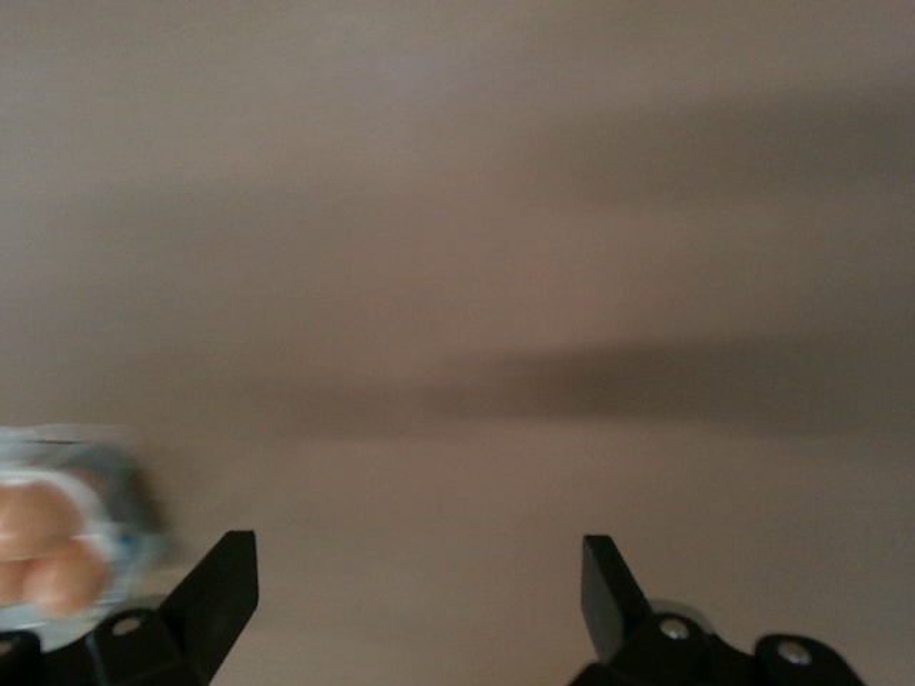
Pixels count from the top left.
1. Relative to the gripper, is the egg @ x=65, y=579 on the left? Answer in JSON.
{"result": true}
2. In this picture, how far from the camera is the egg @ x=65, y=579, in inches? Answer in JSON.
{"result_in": 12.0}
